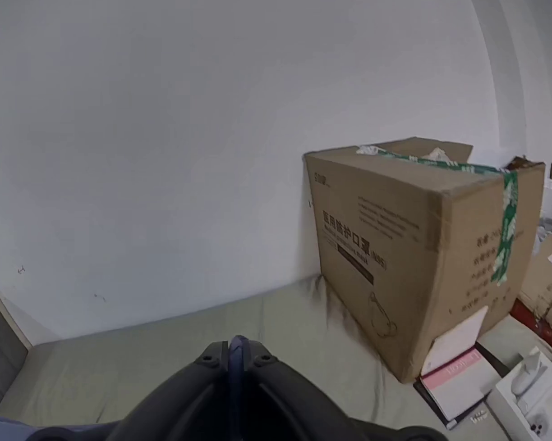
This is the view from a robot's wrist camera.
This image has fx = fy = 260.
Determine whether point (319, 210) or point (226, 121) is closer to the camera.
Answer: Out of point (319, 210) and point (226, 121), closest to the camera is point (226, 121).
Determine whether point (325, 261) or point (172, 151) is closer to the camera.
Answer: Out of point (325, 261) and point (172, 151), closest to the camera is point (172, 151).
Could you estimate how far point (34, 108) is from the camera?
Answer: The depth at point (34, 108) is 0.565 metres.
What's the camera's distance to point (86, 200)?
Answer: From the lens, point (86, 200) is about 0.732 metres away.
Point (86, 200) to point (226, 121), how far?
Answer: Measured point to point, point (86, 200) and point (226, 121) are 0.564 metres apart.
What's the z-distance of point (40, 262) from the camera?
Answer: The camera is separated from point (40, 262) by 0.723 metres.
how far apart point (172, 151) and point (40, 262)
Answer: The distance separating point (172, 151) and point (40, 262) is roughly 0.726 metres.
